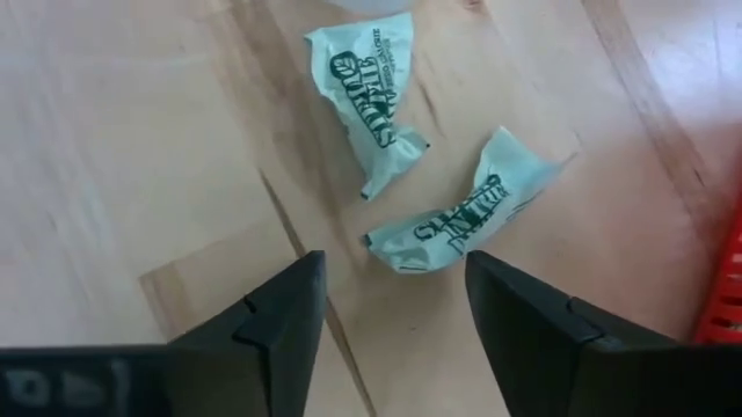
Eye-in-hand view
**Question:** Measure the sideways offset of the red basket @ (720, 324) from the jaws. Use a full sentence.
**Answer:** Relative to the jaws, the side-to-side position of the red basket is 95 mm to the right.

**Question:** Depth of the red basket from the viewer? Use a full sentence.
**Answer:** Along the camera's viewing axis, the red basket is 113 mm out.

**Question:** up or down in the cam view to aim at the red basket
Use a full sentence.
**Answer:** To face the red basket head-on, the arm should shift in its camera frame down.

